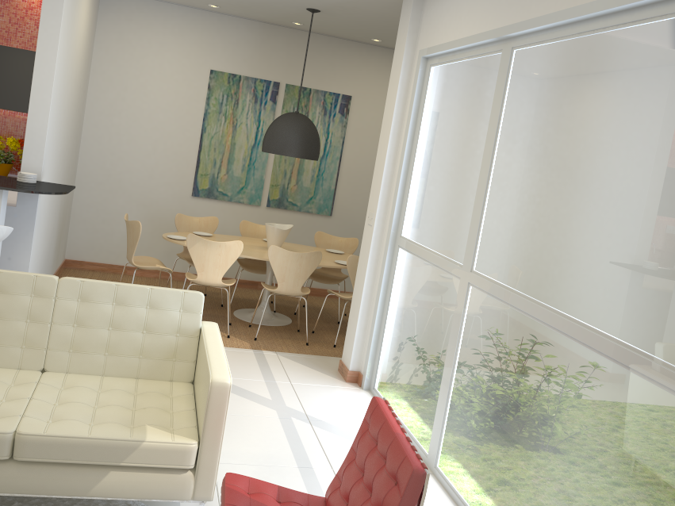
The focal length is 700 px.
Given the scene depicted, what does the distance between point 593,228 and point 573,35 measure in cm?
101

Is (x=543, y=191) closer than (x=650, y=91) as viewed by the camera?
No

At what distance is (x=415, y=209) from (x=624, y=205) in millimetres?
2380

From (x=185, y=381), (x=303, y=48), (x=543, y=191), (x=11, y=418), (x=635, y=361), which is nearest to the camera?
(x=635, y=361)

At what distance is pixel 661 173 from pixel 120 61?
21.6 feet

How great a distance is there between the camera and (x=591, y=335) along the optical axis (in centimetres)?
303

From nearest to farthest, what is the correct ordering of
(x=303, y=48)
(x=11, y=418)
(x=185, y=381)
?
(x=11, y=418), (x=185, y=381), (x=303, y=48)

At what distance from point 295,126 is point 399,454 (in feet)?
15.6

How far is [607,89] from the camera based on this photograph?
311 centimetres

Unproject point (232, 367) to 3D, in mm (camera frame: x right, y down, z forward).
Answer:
(-842, 910, 5659)

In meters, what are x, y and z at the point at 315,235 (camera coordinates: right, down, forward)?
(-0.25, -0.20, 8.04)

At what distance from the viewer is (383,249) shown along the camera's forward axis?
5609mm

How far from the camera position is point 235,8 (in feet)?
24.8

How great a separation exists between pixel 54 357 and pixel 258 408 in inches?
63.6

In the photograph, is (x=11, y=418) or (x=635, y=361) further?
(x=11, y=418)

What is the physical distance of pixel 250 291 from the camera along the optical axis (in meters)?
8.52

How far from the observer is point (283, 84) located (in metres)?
8.31

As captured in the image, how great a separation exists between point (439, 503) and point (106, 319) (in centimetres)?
210

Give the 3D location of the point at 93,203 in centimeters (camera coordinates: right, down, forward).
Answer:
(-281, -57, 804)

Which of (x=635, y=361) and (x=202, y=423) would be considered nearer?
(x=635, y=361)

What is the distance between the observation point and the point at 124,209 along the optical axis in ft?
26.7

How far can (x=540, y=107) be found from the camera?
12.0 ft

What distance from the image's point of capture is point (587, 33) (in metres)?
3.31
